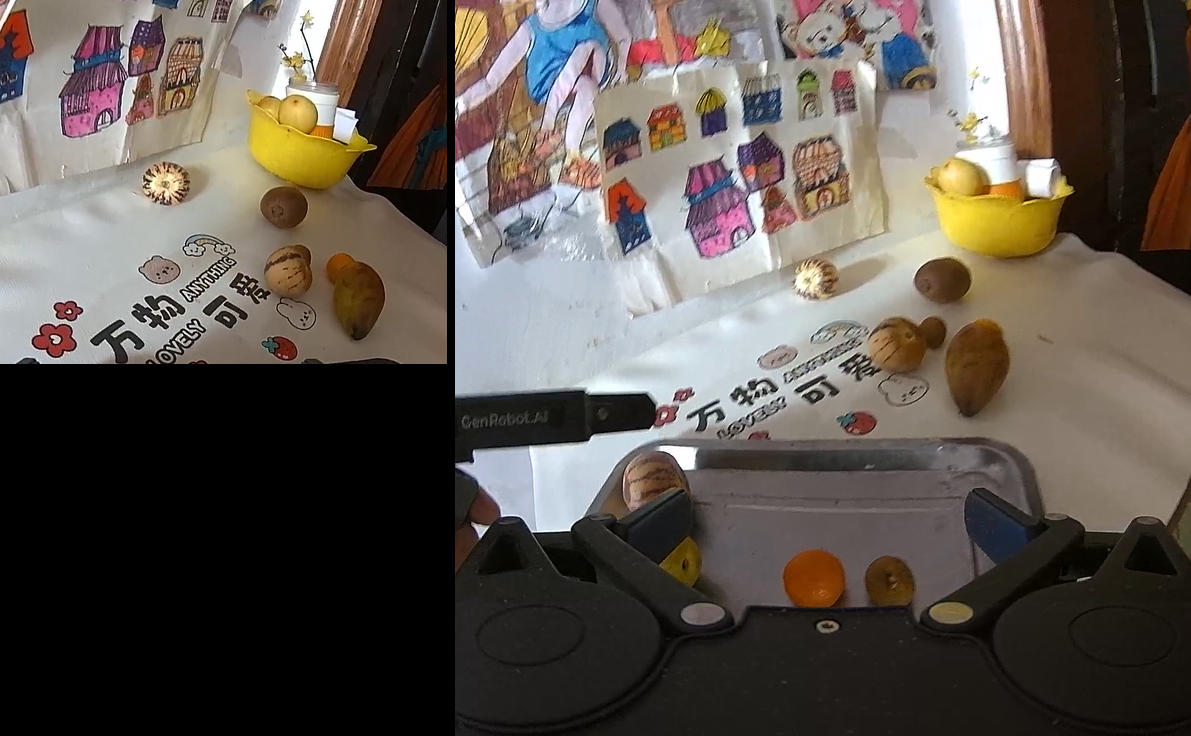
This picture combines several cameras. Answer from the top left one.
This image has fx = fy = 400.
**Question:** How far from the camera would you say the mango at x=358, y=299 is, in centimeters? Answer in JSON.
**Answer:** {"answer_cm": 34.1}

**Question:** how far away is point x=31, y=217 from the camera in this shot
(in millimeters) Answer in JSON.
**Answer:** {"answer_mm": 354}

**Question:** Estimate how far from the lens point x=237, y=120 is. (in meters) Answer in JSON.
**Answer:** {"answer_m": 0.669}

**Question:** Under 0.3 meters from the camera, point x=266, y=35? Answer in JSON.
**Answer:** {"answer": false}

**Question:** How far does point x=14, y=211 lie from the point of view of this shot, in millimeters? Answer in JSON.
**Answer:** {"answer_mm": 337}

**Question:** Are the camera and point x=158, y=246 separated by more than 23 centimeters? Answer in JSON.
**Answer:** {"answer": true}

